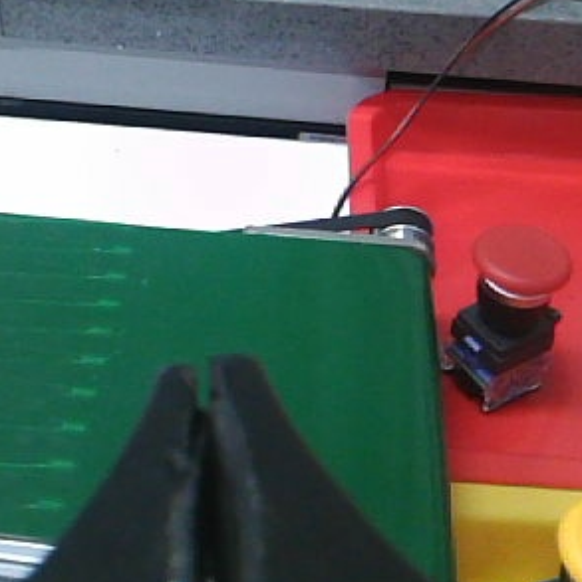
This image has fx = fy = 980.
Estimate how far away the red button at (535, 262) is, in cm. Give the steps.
Actual span ≈ 3.7 cm
Endpoints: (475, 262), (571, 262)
Span in the image = 571 - 475 = 96 px
Depth = focal length × actual span / span in the image = 980 × 3.7 / 96 = 37.8 cm
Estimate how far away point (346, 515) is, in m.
0.080
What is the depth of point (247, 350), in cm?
36.2
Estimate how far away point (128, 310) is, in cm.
37.6
